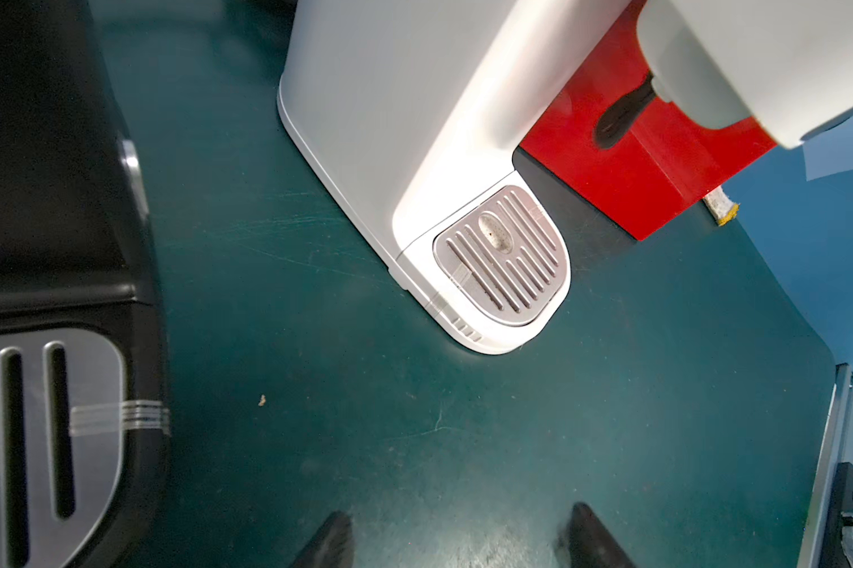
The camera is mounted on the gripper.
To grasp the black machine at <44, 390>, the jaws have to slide left.
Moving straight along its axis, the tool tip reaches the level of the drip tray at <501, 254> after 13.8 centimetres.
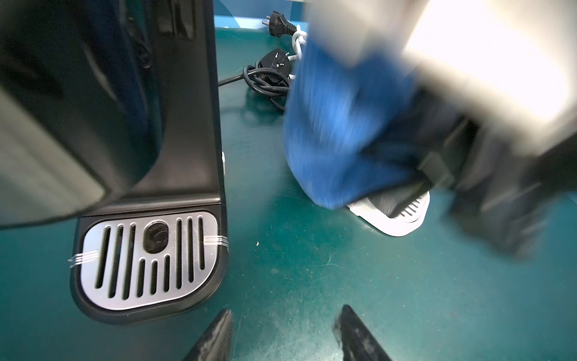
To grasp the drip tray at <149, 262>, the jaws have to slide left.
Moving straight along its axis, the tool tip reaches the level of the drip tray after 5.7 centimetres.
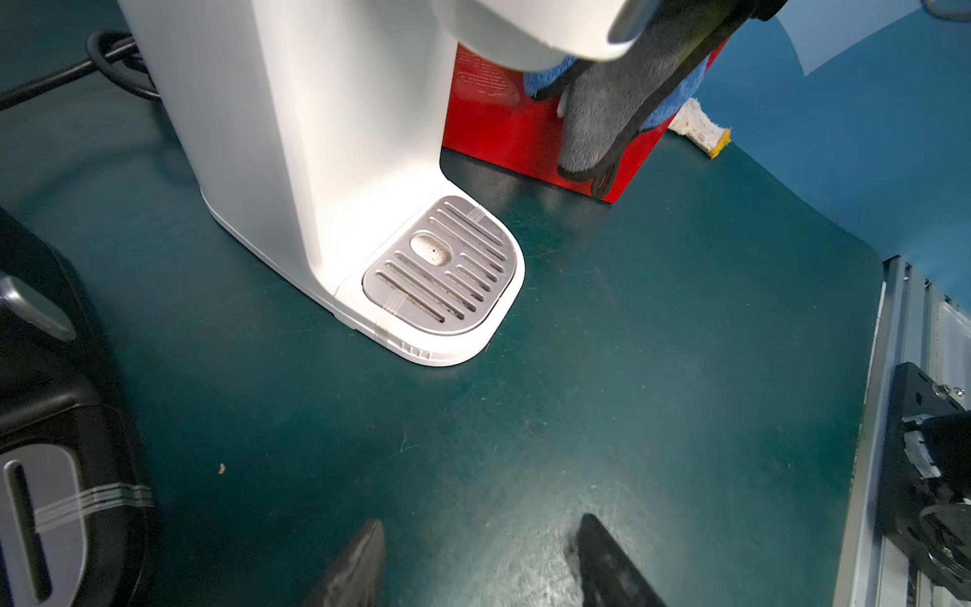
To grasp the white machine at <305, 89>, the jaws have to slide left.
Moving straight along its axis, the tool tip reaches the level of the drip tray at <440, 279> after 12.0 centimetres.
